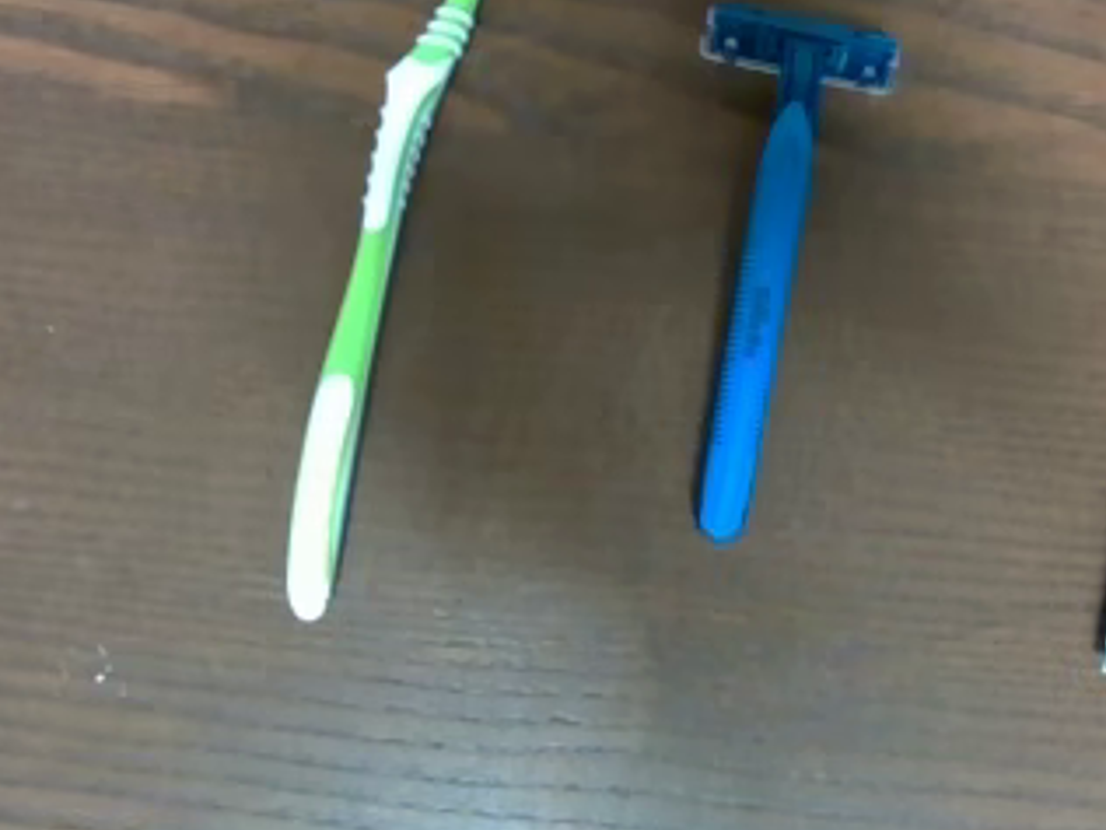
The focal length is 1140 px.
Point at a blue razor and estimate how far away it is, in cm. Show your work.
Position in the image: (810, 50)
Endpoints: (704, 535), (807, 20)
Size in the image = √((807 - 704)² + (535 - 20)²) = 525 px
Real size ≈ 11.1 cm
Depth = focal length · real size / size in the image = 1140 · 11.1 / 525 = 24.1 cm
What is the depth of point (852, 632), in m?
0.247
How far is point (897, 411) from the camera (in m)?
0.250
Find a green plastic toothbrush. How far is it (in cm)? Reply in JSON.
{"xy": [414, 89], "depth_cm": 23.5}
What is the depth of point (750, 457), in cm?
23.6
